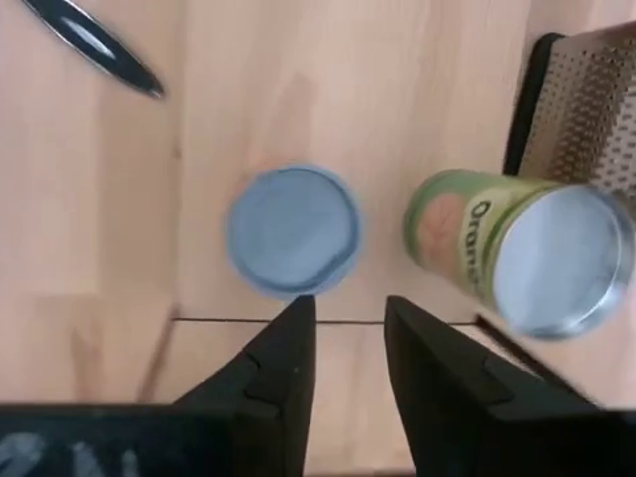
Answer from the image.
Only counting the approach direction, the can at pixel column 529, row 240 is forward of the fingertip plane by 0.069 metres.
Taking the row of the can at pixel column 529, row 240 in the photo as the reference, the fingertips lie below it.
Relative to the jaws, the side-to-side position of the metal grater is 0.167 metres right.
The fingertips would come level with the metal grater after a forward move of 0.143 metres.
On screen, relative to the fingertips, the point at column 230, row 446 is lower.
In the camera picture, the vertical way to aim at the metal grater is up.
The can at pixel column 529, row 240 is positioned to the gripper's right.
